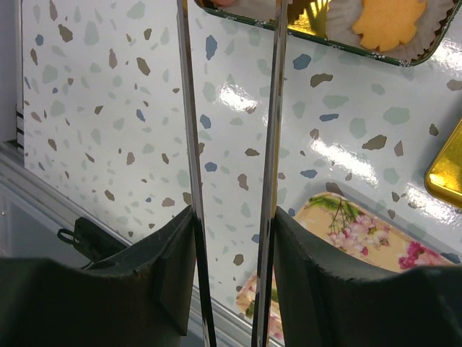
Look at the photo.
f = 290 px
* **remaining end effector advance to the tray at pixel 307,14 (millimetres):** 148
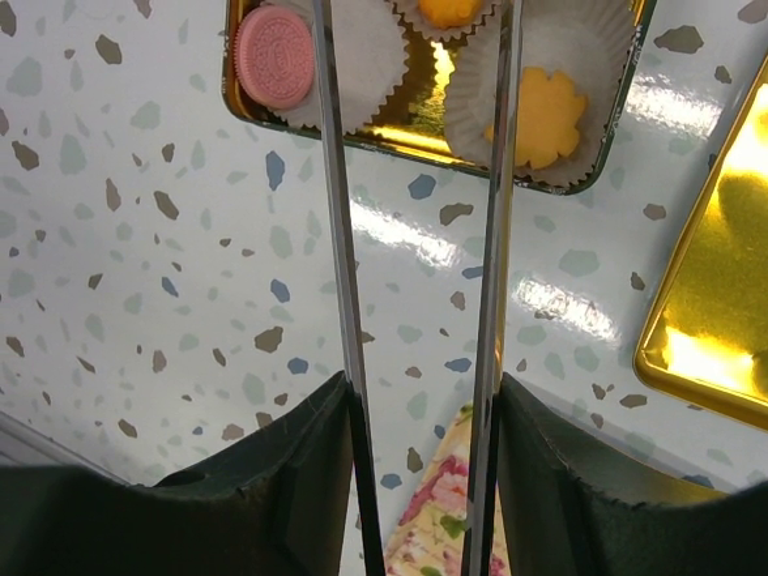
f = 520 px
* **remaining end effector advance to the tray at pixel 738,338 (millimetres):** 73
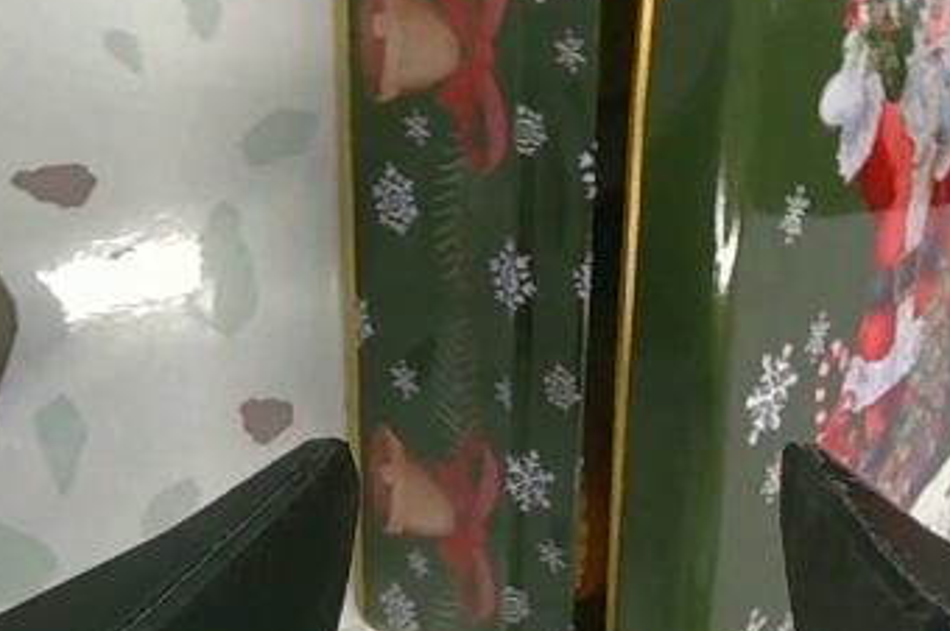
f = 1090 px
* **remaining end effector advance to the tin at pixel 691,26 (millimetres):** 44
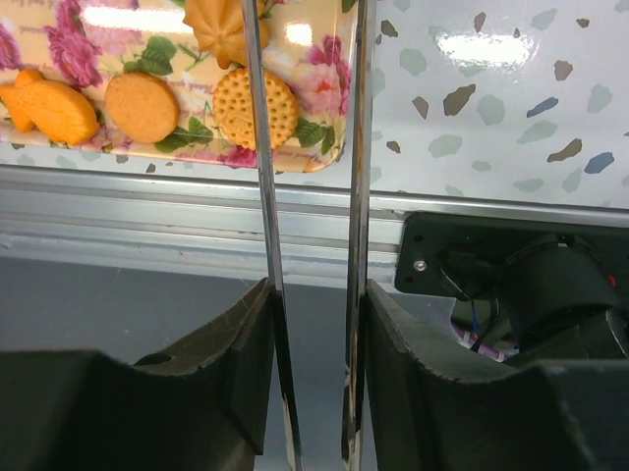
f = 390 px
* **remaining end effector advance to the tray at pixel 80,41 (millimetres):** 138
